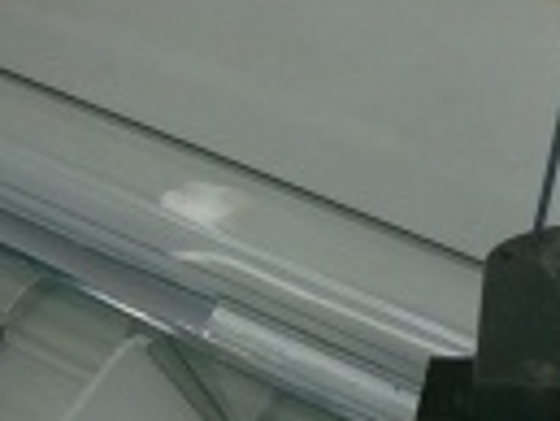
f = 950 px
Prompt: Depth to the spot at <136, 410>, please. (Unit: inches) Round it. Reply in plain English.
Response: The spot at <136, 410> has a depth from the camera of 5in.

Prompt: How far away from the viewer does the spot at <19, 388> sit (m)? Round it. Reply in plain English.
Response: The camera sees the spot at <19, 388> at a depth of 0.16m.

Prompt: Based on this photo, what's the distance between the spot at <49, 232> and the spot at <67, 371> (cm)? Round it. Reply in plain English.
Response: From the spot at <49, 232> to the spot at <67, 371> it is 6cm.

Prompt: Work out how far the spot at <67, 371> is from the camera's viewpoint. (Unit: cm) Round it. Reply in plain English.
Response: From where the picture was taken, the spot at <67, 371> is about 16cm away.

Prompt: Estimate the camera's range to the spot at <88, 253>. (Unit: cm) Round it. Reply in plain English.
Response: From the lens, the spot at <88, 253> is about 11cm away.

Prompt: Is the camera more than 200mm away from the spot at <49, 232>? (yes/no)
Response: No.

